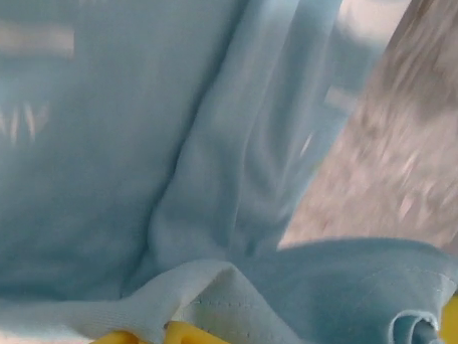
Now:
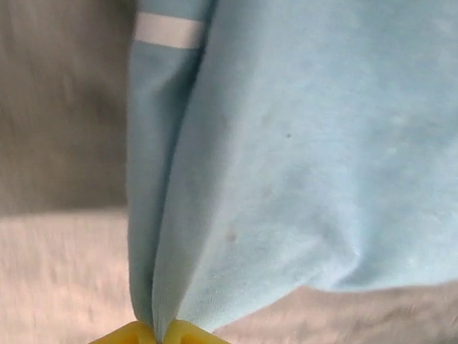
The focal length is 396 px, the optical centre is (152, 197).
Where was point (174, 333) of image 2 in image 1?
on the gripper
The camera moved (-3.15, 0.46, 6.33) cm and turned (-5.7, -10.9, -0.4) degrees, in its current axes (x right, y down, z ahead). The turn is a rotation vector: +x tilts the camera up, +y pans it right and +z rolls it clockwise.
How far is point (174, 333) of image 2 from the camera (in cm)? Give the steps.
In image 1: it moves with the camera, so can't triangulate
Depth ≈ 8.2 cm
